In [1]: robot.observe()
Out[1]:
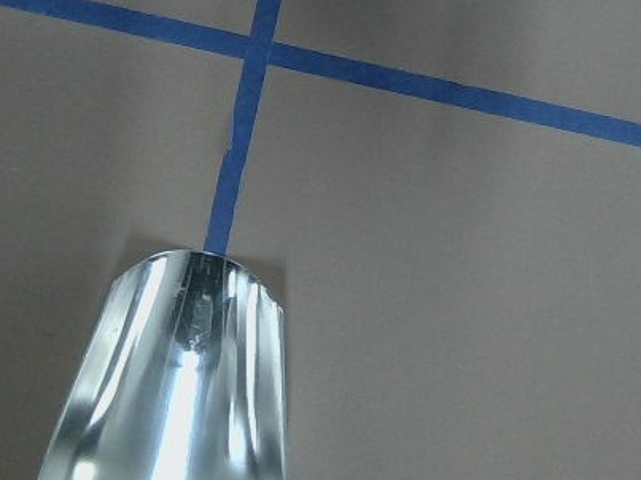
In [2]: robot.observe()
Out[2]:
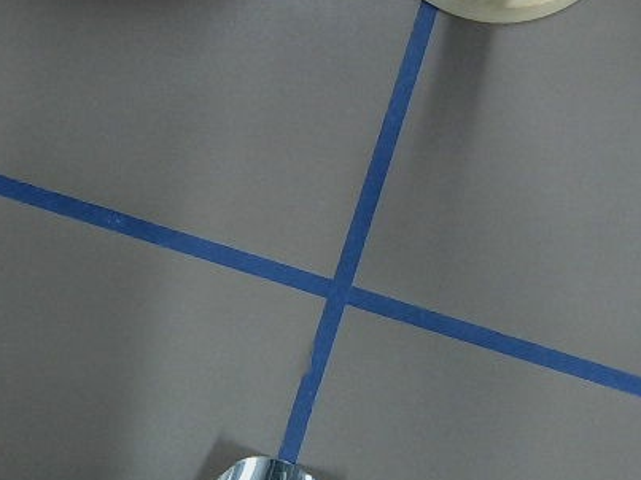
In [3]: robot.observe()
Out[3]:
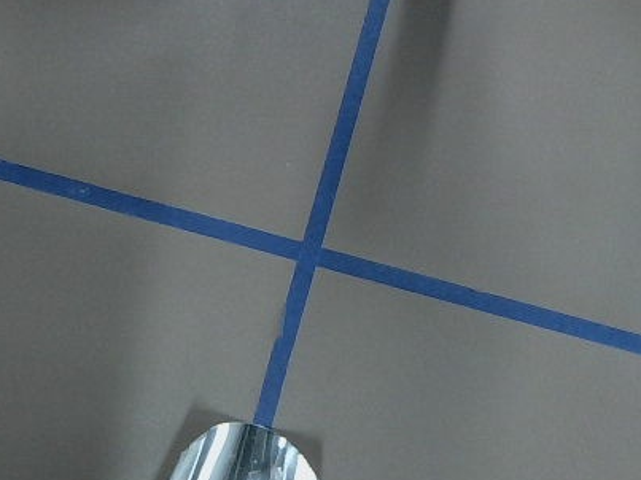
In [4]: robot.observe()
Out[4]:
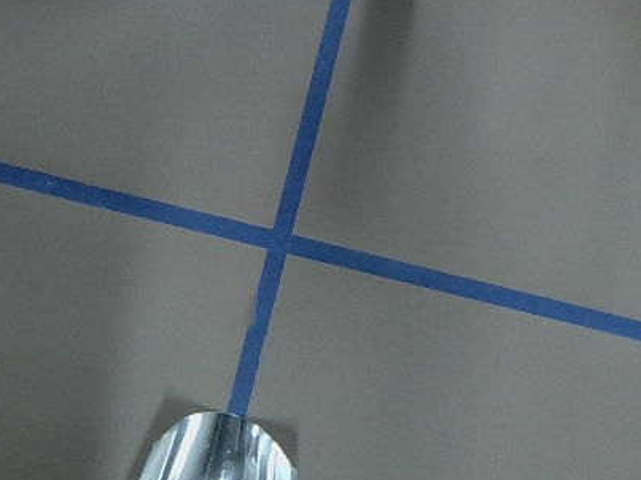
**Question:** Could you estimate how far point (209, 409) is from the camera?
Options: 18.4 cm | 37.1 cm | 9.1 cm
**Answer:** 37.1 cm

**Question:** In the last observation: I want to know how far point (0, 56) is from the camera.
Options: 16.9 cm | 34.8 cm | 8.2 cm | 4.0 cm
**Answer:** 34.8 cm

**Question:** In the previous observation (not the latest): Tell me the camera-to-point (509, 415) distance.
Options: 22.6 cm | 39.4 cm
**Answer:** 39.4 cm

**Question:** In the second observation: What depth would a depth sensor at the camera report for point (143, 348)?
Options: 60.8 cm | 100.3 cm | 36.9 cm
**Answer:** 36.9 cm

